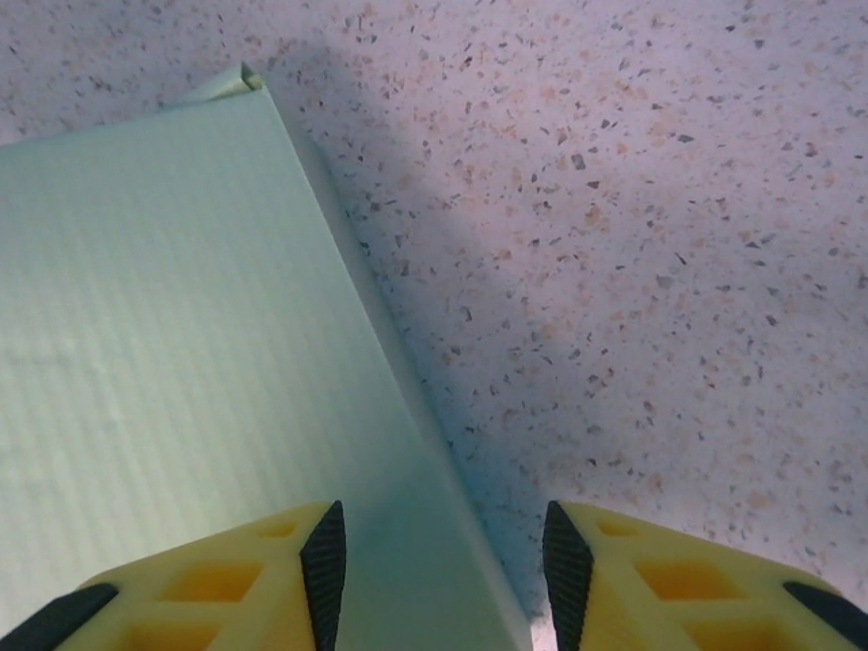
The straight-line distance between the gripper tips and the box at [163, 312] is 0.066 meters.
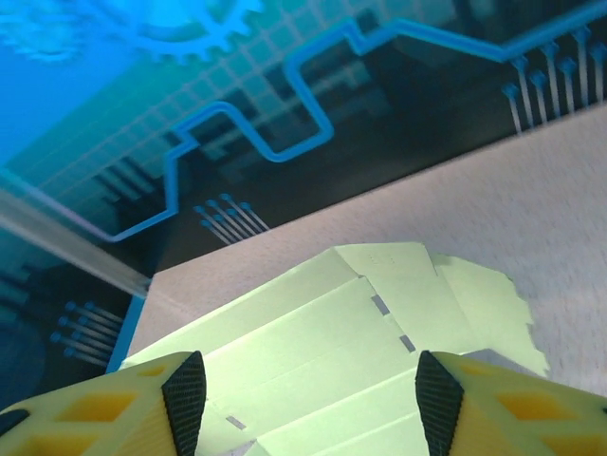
The straight-line distance between the gripper tips and the paper box at [327, 332] is 0.143 meters.
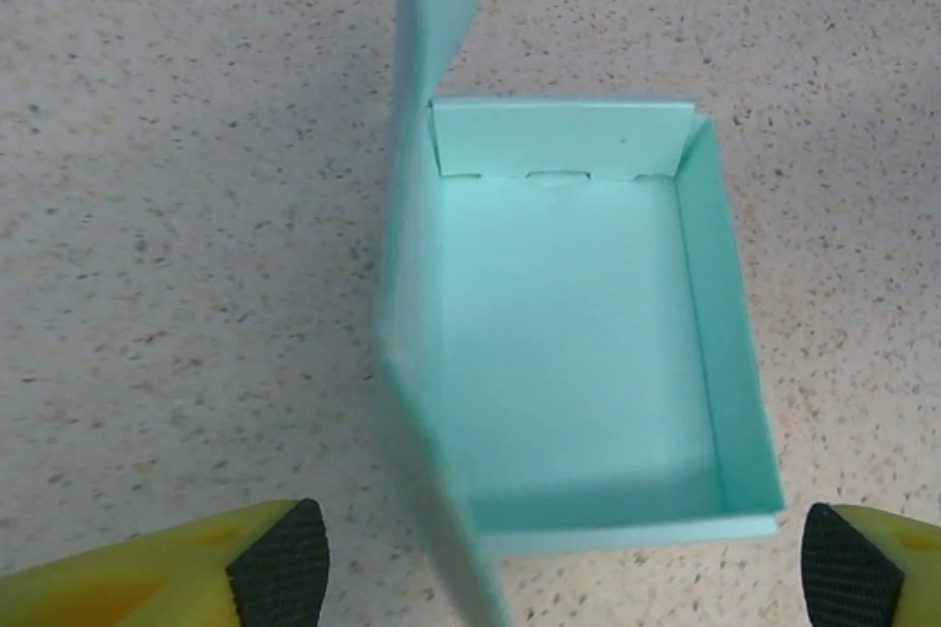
The straight-line distance between the gripper tips and the box at [581, 377] is 0.157 meters.
